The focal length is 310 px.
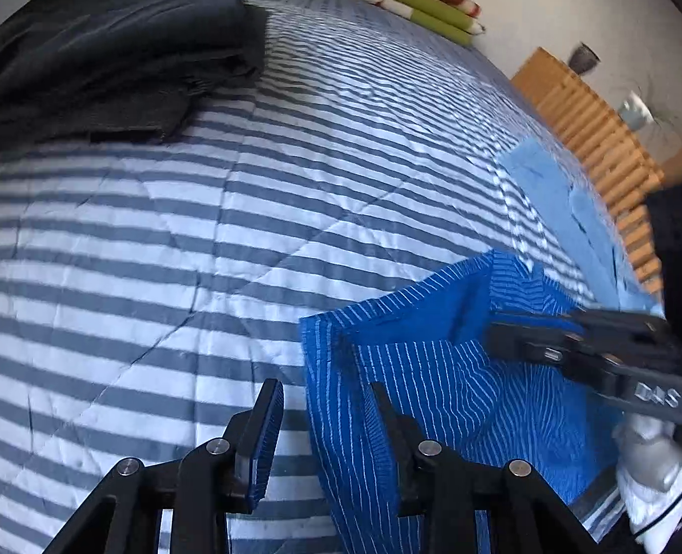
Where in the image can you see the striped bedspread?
[123, 276]

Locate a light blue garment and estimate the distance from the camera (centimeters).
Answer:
(551, 202), 37.5 centimeters

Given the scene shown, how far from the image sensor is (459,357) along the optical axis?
0.558ft

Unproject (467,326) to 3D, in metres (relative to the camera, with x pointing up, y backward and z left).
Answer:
(-0.031, -0.183, -0.082)

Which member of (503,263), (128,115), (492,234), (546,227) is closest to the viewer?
(128,115)

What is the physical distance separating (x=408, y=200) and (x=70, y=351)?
0.786 ft

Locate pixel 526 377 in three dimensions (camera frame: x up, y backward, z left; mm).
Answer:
(-67, -178, -131)

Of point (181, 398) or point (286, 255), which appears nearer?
point (181, 398)

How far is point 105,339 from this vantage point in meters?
0.108

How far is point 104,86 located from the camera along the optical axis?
115 millimetres

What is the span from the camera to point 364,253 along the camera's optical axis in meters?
0.187

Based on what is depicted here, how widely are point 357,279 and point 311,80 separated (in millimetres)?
234

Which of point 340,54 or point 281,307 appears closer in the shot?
point 281,307

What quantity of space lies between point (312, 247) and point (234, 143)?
9.8 centimetres

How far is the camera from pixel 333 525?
108 mm

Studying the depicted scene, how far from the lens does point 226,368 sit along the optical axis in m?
0.126

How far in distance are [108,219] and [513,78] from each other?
1.693 m

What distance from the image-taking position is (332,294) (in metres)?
0.165

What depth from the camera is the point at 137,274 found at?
5.04 inches
